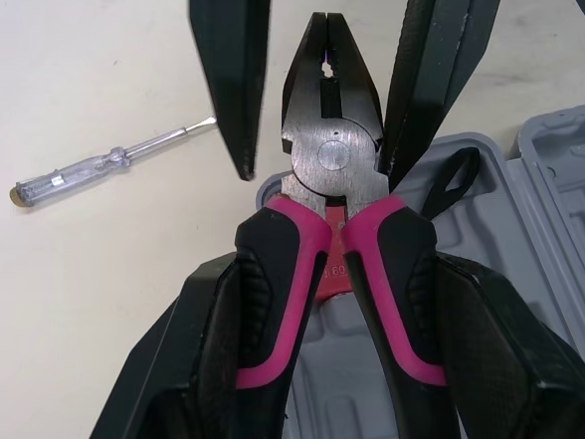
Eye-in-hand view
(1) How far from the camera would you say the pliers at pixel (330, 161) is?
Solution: 10 centimeters.
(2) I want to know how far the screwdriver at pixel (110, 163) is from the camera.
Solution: Estimated at 24 centimeters.
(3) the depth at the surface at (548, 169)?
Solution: It's roughly 19 centimeters from the lens.
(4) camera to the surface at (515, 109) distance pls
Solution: I'd say 21 centimeters.
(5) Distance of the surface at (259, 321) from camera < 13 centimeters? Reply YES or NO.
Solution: YES
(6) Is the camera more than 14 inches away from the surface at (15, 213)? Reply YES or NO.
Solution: NO
